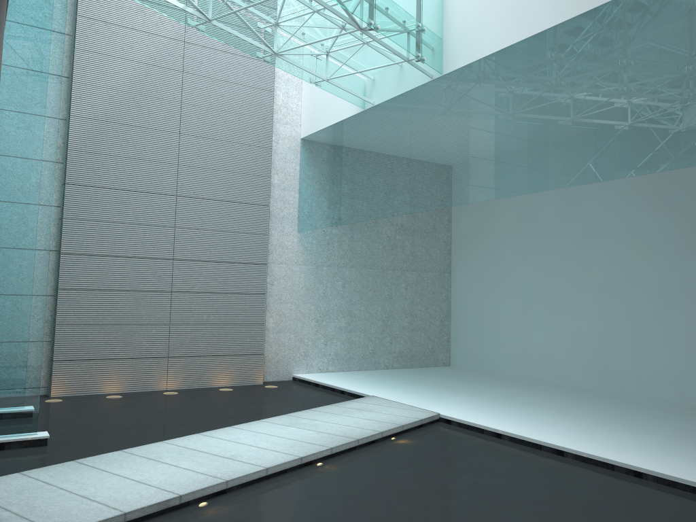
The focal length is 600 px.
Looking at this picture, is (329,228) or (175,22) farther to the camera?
(329,228)

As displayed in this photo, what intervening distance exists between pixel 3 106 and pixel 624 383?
5627 mm

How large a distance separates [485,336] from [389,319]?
3.89 ft

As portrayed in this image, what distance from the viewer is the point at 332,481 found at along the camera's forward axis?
302cm

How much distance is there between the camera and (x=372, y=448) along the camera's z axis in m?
3.71

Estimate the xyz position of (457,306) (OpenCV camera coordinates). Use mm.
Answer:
(1422, 856, 7805)

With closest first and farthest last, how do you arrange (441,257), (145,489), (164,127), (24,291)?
1. (145,489)
2. (24,291)
3. (164,127)
4. (441,257)

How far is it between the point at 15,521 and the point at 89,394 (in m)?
3.28

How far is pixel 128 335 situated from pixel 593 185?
4.83m

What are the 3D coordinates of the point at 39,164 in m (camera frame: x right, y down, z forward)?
(-1.89, -0.47, 3.70)

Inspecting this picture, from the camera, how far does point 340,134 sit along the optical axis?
6130mm

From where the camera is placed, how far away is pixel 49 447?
139 inches

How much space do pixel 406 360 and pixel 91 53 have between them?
4.84 meters

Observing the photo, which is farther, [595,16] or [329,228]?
[329,228]

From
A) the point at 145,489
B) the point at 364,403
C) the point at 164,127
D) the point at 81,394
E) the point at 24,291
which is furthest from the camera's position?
the point at 164,127

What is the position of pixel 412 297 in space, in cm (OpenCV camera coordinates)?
(82, 72, 758)

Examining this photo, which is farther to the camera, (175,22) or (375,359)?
(375,359)

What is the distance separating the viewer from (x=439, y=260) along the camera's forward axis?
309 inches

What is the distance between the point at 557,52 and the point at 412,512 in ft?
9.53

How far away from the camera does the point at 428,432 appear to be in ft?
13.7

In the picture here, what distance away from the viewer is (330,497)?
2.78 meters

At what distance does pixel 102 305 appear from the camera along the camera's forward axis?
5.45m

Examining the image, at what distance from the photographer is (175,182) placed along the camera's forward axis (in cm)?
587
